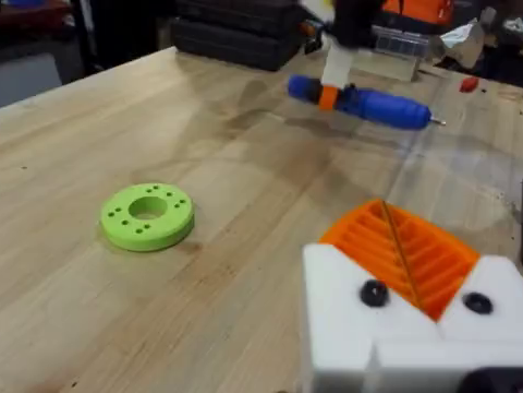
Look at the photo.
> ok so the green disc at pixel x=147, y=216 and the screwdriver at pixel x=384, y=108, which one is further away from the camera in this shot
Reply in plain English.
Between the green disc at pixel x=147, y=216 and the screwdriver at pixel x=384, y=108, the object deeper in the scene is the screwdriver.
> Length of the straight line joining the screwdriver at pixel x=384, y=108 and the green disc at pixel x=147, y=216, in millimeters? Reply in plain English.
Going straight from the screwdriver at pixel x=384, y=108 to the green disc at pixel x=147, y=216 covers 308 millimeters.
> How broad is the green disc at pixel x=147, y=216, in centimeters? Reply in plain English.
The width across the green disc at pixel x=147, y=216 works out to 9 centimeters.
